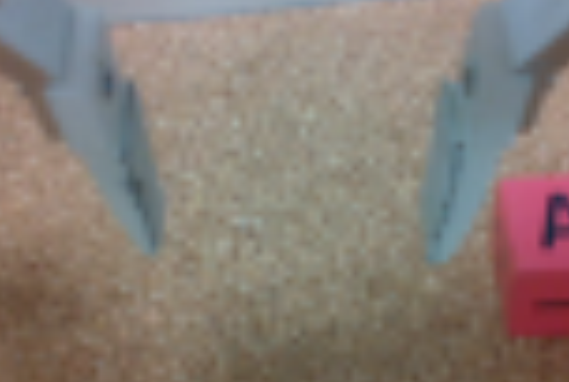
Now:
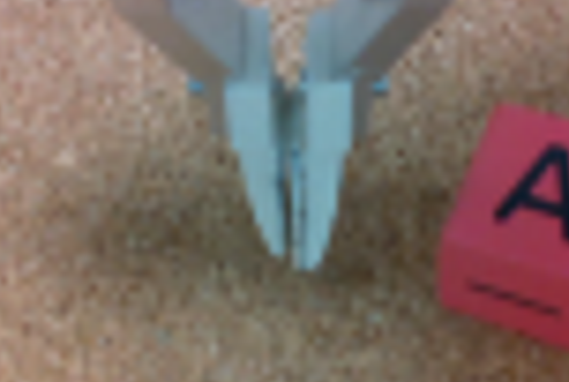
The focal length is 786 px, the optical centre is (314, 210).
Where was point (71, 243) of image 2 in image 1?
[468, 353]
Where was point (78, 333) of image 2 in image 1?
out of view
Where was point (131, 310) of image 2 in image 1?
out of view
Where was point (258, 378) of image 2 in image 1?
out of view
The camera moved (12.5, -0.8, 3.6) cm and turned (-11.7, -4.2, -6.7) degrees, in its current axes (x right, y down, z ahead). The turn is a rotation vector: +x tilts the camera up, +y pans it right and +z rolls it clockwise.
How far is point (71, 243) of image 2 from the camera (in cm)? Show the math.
Same point in image 1: (468, 353)
Lens distortion: small
Without the rotation = (468, 353) rotated by (11.7, 4.2, 6.7) degrees = (517, 212)
Shift in x = 517 - 71 = 446 px
Pixels from centre = 517 - 314 = 203 px
Depth = (focal length × move right - pixels from centre × move ahead) / shift = (786 × 12.5 - 203 × 3.6) / 446 = (9825 - 730.8) / 446 = 9094.2 / 446 = 20.4 cm
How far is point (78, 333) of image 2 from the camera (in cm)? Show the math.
Same point in image 1: out of view, so can't triangulate
Estimated depth ≈ 19.2 cm
